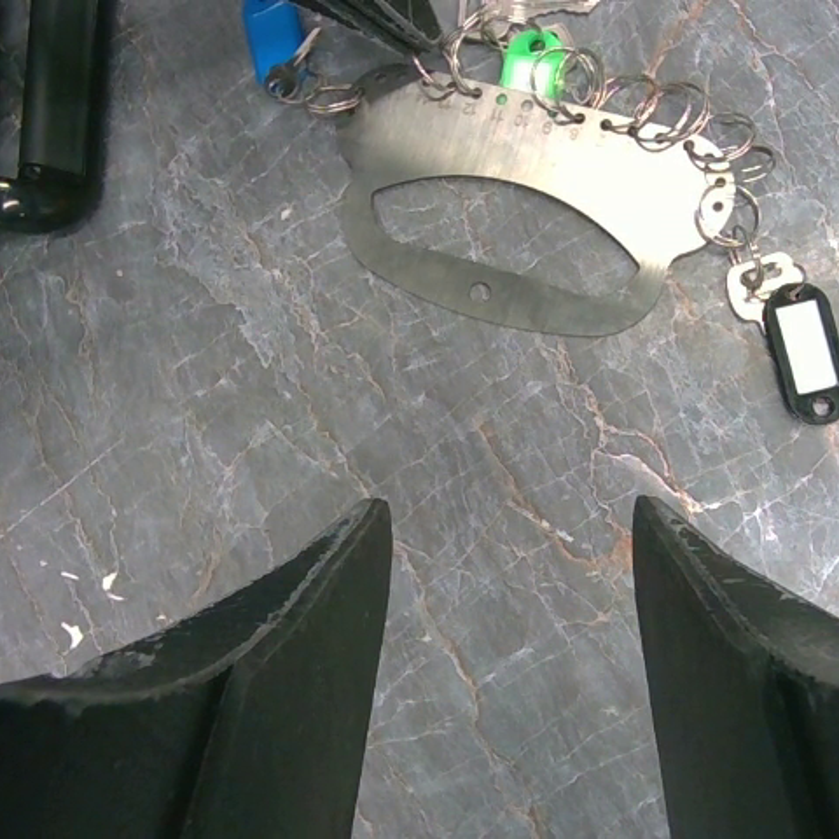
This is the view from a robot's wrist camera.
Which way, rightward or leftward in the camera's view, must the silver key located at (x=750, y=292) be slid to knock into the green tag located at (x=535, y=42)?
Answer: leftward
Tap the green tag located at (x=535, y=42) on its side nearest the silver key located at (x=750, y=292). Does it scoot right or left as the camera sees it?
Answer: left
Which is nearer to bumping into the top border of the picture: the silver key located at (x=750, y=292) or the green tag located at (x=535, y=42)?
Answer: the green tag
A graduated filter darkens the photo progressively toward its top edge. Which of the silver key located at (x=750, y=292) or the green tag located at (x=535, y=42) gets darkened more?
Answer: the green tag
